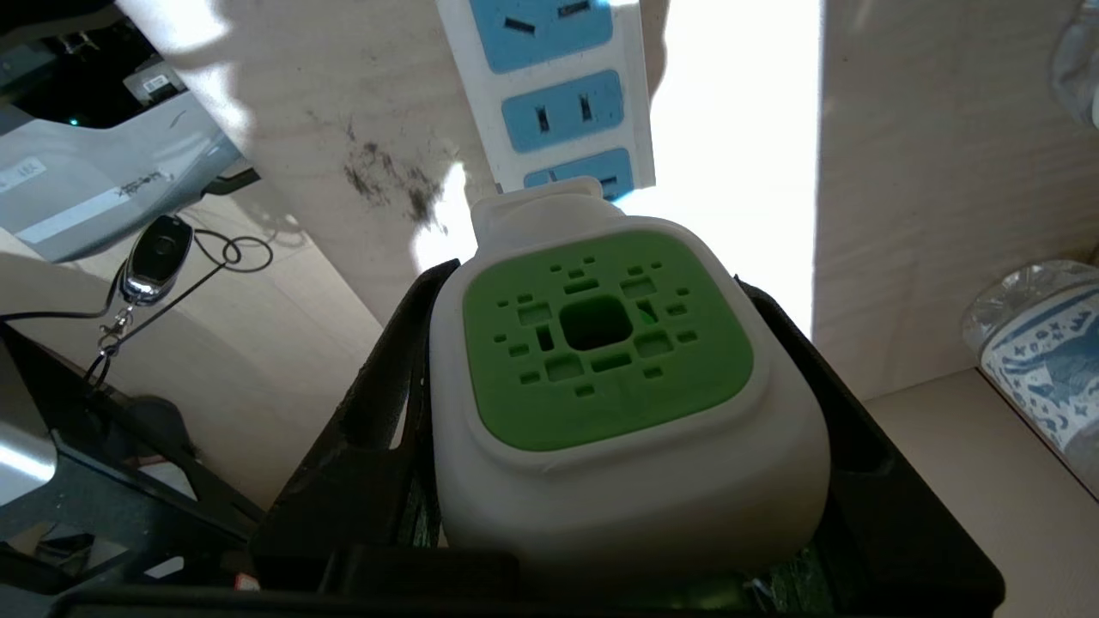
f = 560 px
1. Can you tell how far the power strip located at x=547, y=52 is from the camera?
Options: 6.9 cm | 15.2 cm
15.2 cm
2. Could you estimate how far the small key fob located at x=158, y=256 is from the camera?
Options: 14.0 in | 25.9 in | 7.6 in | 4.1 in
14.0 in
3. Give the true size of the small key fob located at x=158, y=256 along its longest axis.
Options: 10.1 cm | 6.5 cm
6.5 cm
